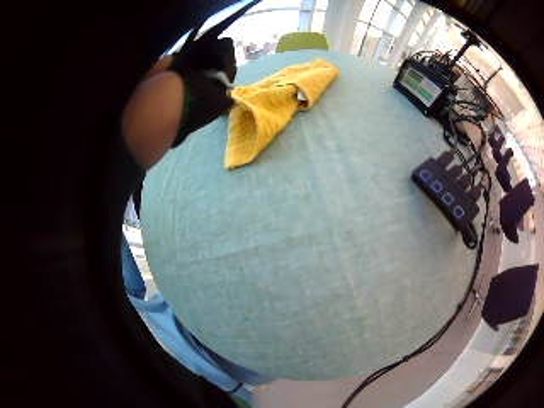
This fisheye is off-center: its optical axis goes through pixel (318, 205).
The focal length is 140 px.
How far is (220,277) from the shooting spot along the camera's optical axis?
0.351ft

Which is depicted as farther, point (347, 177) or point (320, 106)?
point (320, 106)

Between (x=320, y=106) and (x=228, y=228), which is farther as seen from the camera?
(x=320, y=106)

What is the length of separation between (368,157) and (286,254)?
0.138 m

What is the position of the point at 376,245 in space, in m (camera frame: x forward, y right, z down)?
(0.122, 0.055, 0.038)

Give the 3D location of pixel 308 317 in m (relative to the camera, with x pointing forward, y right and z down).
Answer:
(0.100, -0.009, 0.102)

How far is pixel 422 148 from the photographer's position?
159 mm

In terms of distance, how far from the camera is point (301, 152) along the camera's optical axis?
15.5 cm

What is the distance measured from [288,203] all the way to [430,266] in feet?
0.557

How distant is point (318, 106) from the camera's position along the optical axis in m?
0.185

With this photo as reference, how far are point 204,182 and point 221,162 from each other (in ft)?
0.115

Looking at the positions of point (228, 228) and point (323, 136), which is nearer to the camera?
point (228, 228)

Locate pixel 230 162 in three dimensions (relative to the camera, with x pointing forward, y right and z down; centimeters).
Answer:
(14.1, -10.7, -5.2)

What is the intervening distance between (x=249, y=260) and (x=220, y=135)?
19.0cm

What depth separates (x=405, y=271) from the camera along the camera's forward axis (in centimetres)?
11.2

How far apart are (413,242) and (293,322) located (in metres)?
0.144

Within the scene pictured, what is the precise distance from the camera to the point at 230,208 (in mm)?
130

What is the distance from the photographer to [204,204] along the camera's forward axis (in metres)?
0.130

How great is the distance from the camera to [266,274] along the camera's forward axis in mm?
112

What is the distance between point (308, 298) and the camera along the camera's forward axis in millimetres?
107

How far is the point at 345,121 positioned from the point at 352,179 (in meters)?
0.097
